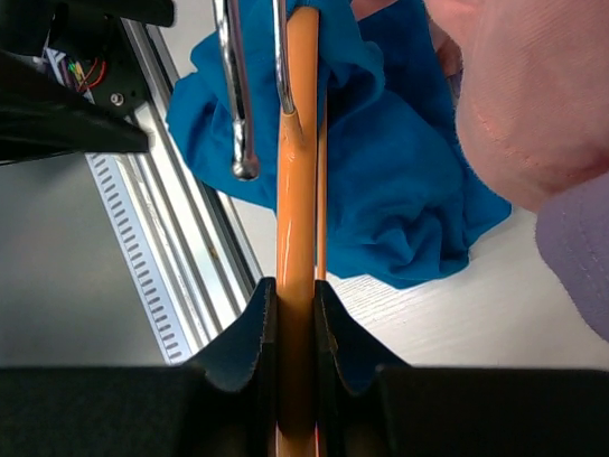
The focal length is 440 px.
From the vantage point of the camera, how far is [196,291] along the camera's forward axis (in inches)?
18.64

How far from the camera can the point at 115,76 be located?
48.9 cm

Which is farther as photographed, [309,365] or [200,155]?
[200,155]

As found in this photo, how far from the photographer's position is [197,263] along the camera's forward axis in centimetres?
47.1

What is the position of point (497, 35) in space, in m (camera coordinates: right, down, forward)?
(0.038, -0.038, 0.085)

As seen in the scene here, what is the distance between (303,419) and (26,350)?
615 mm

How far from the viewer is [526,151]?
0.338 ft

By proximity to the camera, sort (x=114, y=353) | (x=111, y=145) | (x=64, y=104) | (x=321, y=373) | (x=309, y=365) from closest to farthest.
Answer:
(x=321, y=373) → (x=309, y=365) → (x=64, y=104) → (x=111, y=145) → (x=114, y=353)

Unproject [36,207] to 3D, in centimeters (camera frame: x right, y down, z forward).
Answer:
(-34.8, -2.7, 56.3)

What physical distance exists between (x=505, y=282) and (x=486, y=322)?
0.037m

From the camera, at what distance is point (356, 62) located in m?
0.169

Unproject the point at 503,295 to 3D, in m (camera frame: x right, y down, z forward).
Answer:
(0.163, 0.055, 0.358)

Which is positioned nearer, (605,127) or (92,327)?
(605,127)

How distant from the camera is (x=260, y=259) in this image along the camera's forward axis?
1.449 feet

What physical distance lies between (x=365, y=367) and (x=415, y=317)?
326 millimetres

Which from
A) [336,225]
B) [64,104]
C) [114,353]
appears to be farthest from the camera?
[114,353]

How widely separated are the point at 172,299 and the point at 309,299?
397mm

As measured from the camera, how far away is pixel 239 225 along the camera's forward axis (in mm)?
450

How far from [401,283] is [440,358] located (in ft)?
0.262

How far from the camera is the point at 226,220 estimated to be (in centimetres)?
45.5

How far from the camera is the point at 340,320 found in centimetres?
10.2

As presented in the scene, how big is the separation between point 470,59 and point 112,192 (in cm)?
48.4

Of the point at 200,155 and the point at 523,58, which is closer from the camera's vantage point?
the point at 523,58
